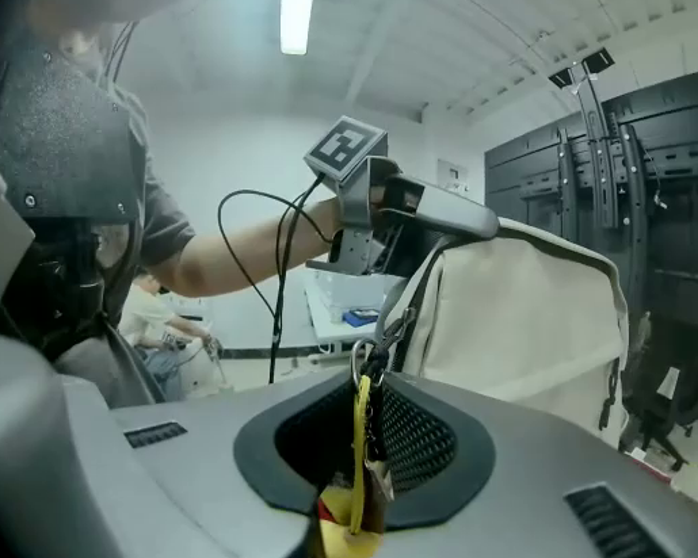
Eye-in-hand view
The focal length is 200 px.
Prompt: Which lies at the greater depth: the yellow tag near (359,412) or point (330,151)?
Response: point (330,151)

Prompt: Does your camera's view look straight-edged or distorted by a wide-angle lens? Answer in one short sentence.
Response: The view looks distorted by a wide-angle lens, with curved edges.

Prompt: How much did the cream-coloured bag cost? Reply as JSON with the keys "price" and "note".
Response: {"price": null, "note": "The photo doesn't show what the bag cost, so I can't tell."}

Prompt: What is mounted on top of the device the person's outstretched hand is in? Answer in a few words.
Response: A cube with a black-and-white square marker

